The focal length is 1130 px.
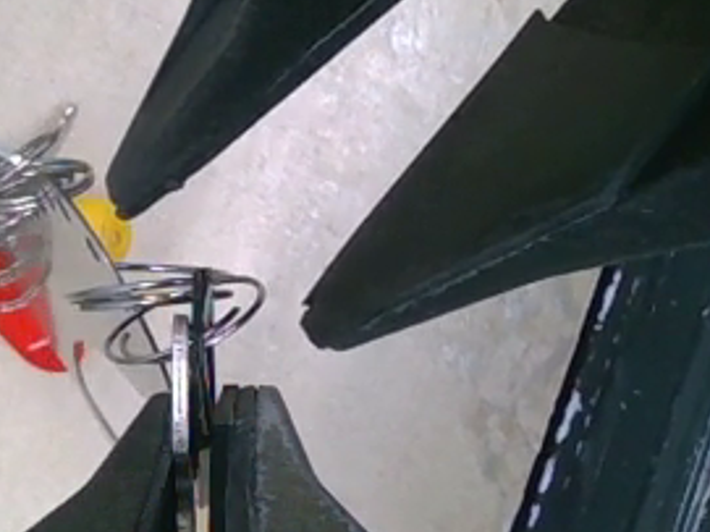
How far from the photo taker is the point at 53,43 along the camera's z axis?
0.332 meters

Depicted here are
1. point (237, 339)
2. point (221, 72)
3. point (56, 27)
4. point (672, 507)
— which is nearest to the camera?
point (221, 72)

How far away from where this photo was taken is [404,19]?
37.8 centimetres

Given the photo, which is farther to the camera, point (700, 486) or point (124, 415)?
point (700, 486)

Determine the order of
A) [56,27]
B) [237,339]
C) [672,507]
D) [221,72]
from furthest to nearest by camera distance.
[672,507] > [237,339] > [56,27] > [221,72]

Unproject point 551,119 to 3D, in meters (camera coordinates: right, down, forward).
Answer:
(0.024, -0.018, 0.141)

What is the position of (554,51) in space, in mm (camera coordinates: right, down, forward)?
(26, -29, 150)

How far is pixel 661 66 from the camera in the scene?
129mm

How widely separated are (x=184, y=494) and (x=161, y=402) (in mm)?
27

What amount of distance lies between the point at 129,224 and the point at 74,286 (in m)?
0.026

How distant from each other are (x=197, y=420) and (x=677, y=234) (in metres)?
0.058

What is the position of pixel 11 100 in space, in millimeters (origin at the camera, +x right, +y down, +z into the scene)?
(-103, -49, 327)

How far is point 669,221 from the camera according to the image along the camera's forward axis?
0.416 feet

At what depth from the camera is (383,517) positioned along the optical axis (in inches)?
15.04

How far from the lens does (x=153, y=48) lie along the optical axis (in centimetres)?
34.4

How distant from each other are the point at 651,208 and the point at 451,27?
27.0 cm

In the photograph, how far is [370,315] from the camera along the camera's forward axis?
153 mm

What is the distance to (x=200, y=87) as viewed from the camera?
0.130 metres

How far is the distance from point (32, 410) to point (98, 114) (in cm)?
9.1

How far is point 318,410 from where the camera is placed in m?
0.371

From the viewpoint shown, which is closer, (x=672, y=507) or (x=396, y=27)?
(x=396, y=27)

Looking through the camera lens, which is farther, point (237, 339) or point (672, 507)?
point (672, 507)
